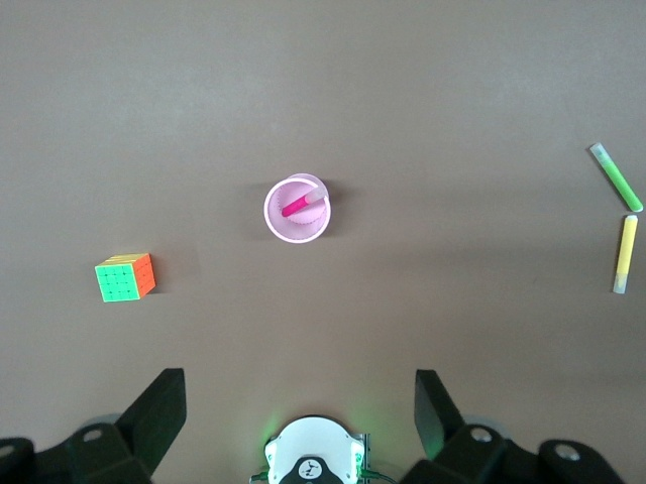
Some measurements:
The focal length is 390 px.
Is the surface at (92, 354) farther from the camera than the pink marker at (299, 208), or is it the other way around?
the surface at (92, 354)

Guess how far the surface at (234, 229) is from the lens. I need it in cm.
64.4 centimetres

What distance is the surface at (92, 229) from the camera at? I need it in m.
0.650 metres

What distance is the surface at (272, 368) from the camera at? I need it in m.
0.710 metres

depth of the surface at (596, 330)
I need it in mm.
673 millimetres

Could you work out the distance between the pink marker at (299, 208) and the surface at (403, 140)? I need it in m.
0.190 metres

